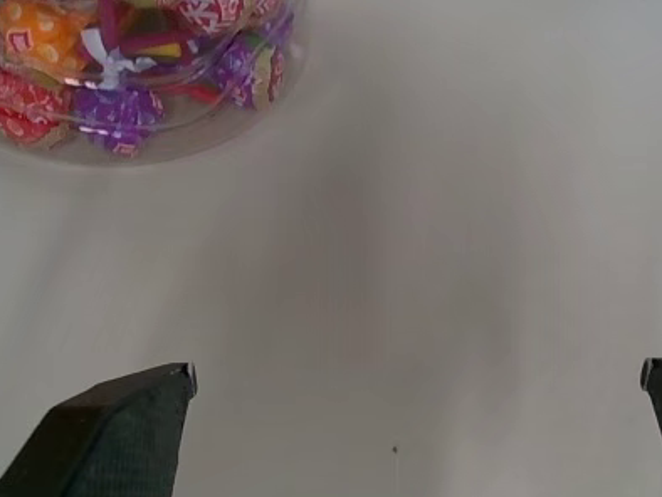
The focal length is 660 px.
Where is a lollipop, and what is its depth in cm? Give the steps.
Position in the image: (118, 120)
Opposite edges: (79, 121), (158, 121)
Size in the image = 158 - 79 = 79 px
Physical size ≈ 2.2 cm
Depth = focal length × physical size / size in the image = 660 × 2.2 / 79 = 18.4 cm
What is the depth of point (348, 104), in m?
0.24
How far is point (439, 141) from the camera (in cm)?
23.7
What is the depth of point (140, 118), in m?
0.20
